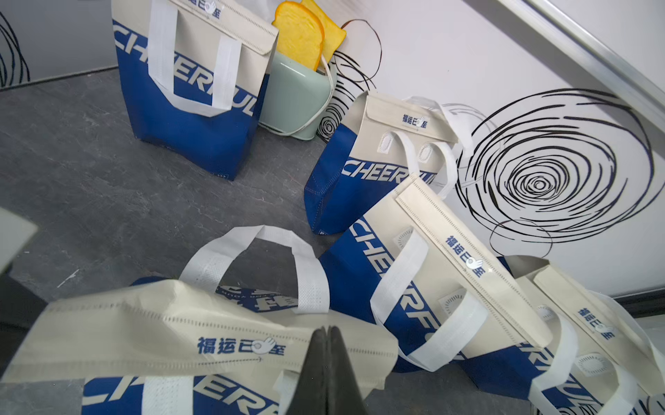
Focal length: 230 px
The distance from the camera to pixel column 581, row 113 is 16 in.
Between pixel column 103, row 390 and pixel column 501, row 113, the one that lies farther from the camera is pixel column 501, row 113.
The z-distance from the camera to pixel column 547, row 222 is 20 in.
The depth of pixel column 366, row 86 minus the depth of pixel column 388, row 250 comes out to 11 in.
From the lens, pixel column 386, row 209 is about 11 in away.
